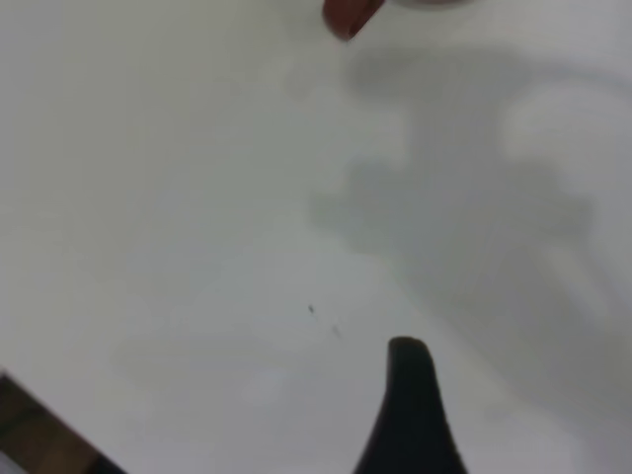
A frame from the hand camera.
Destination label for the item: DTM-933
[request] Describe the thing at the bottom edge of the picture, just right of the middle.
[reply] It is a blurry black finger with a rounded tip, likely part of the gripper.
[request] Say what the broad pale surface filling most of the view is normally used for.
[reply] Setting things on
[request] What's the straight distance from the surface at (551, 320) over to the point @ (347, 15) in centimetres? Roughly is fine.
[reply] 22
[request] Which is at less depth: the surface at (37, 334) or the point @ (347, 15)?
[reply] point @ (347, 15)
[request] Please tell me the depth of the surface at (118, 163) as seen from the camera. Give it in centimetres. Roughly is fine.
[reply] 42
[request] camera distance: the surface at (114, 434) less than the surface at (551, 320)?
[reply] no
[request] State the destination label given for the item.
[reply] DTM-933
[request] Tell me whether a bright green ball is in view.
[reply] No, there isn't one.
